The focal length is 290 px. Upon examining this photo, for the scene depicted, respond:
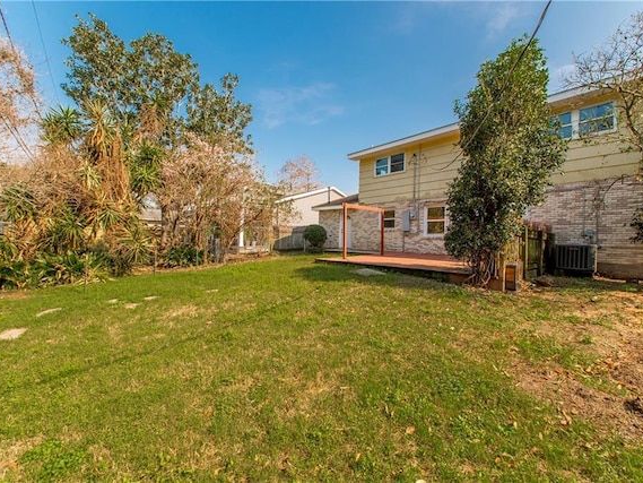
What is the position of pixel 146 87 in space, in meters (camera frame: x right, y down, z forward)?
(-9.60, -8.47, 16.62)

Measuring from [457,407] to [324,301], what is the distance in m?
3.22

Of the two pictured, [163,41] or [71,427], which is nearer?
[71,427]

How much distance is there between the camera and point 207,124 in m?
17.9

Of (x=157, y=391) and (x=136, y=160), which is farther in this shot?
(x=136, y=160)

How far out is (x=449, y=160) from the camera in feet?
36.8

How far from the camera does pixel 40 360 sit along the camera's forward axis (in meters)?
3.71

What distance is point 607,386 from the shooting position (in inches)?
104

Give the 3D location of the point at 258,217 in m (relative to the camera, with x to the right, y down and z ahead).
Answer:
(-2.54, -0.96, 12.08)

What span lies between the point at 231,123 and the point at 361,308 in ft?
56.3

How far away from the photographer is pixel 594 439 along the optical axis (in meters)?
2.08

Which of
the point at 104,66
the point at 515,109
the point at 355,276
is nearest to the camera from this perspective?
the point at 515,109

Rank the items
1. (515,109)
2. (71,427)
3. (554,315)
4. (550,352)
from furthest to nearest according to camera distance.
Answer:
(515,109)
(554,315)
(550,352)
(71,427)

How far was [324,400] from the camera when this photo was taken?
2698mm

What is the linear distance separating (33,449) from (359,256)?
33.2 feet

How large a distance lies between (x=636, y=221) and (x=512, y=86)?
499cm

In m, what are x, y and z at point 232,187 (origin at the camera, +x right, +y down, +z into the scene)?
(-3.33, -2.04, 11.22)

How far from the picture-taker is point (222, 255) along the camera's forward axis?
1181 centimetres

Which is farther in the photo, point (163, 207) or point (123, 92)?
point (123, 92)

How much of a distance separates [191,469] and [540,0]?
23.4ft

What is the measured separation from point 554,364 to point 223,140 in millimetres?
13202

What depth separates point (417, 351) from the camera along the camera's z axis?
3497mm

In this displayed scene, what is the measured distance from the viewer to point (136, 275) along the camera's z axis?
9.43m
